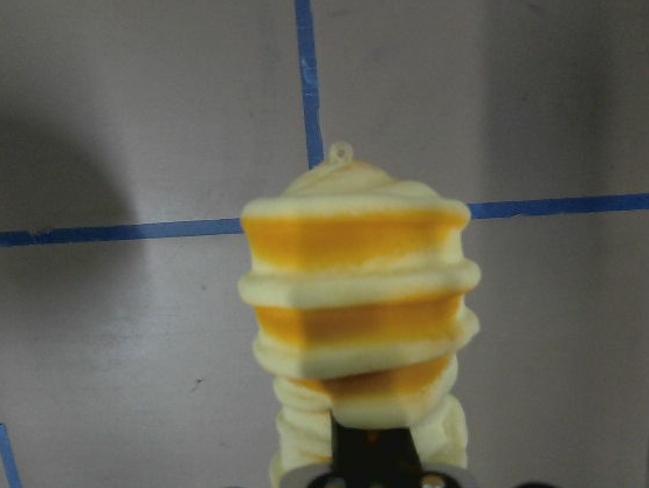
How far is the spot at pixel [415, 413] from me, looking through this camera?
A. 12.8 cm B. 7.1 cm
A.
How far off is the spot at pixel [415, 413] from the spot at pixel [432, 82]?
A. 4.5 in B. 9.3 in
B.
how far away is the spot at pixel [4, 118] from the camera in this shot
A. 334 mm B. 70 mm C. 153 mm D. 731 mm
A.
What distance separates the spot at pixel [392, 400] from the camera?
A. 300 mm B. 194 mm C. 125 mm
C.
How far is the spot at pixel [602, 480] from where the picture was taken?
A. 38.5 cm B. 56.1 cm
A.
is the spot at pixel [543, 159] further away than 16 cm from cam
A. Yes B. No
A.
